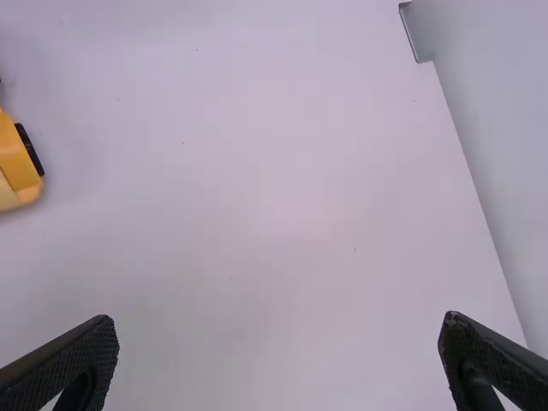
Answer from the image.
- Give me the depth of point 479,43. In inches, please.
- 14 inches
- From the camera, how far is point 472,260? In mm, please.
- 376 millimeters
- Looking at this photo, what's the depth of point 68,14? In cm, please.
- 19 centimeters
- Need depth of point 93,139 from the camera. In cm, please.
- 19 centimeters
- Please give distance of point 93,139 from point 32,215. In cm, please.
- 5 centimeters
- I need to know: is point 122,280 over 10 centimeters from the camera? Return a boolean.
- True
